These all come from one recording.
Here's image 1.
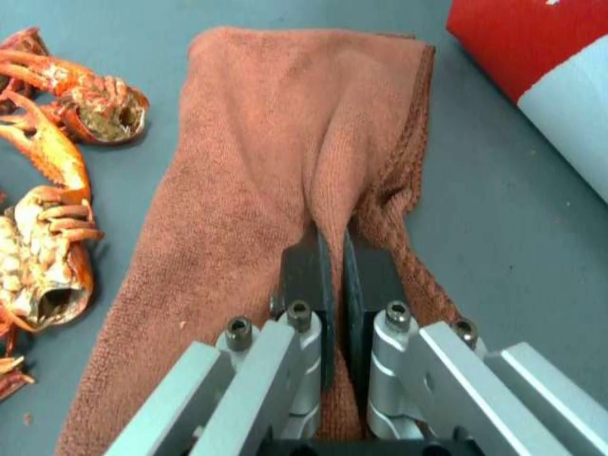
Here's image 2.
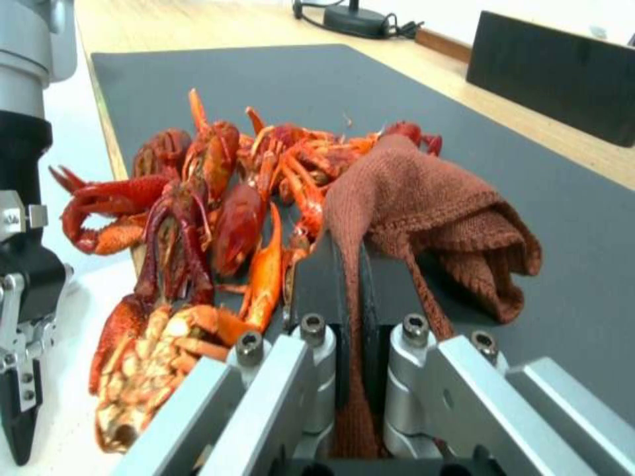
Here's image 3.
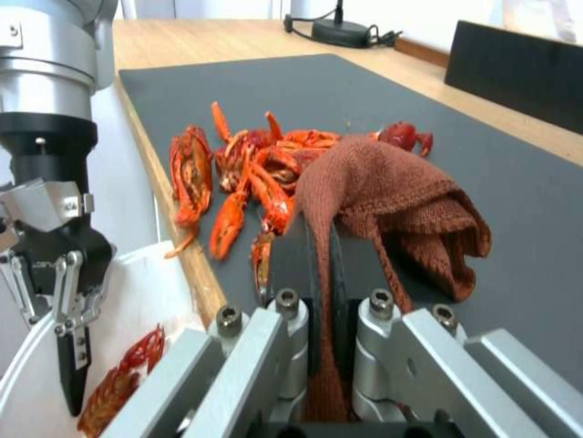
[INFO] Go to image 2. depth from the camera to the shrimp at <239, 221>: 17 cm
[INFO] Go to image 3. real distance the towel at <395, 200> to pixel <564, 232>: 20 cm
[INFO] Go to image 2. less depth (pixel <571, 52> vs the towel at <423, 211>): The towel at <423, 211>
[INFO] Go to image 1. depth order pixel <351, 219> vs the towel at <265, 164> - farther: The towel at <265, 164>
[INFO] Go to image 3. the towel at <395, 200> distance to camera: 14 cm
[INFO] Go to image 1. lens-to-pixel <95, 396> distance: 11 cm
